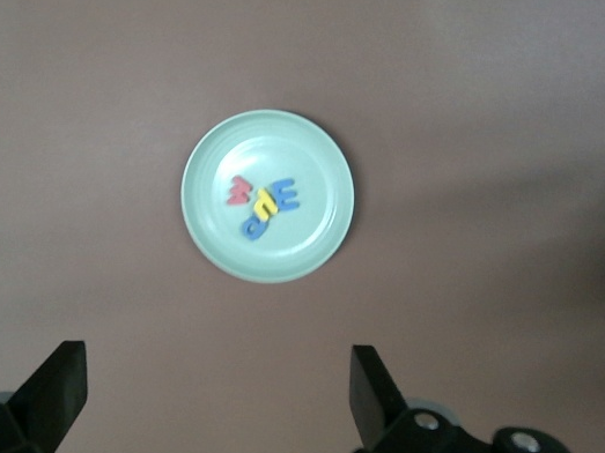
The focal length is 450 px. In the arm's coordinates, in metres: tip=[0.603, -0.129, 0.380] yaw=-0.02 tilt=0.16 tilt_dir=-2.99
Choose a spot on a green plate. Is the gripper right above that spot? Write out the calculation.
Green plate: at (325, 147)
Spot straight below the gripper: (290, 213)
Gap right in the picture ≈ 0.041 m
Gap up in the picture ≈ 0.078 m
Picture right, in the arm's axes = (cos(yaw), sin(yaw)) = (cos(-0.02), sin(-0.02)) = (1.000, -0.020)
Picture up, in the arm's axes = (-sin(yaw), cos(yaw)) = (0.020, 1.000)
Move = gap right · picture right + gap up · picture up = 0.041 · (1.000, -0.020) + 0.078 · (0.020, 1.000) = (0.043, 0.077) m
Goal = tip + move = (0.603, -0.129) + (0.043, 0.077) = (0.646, -0.052) m
Length of the move = √(0.043² + 0.077²) = 0.088 m
Lined up (within 0.02 m)? 0.088 ≥ 0.02, so no
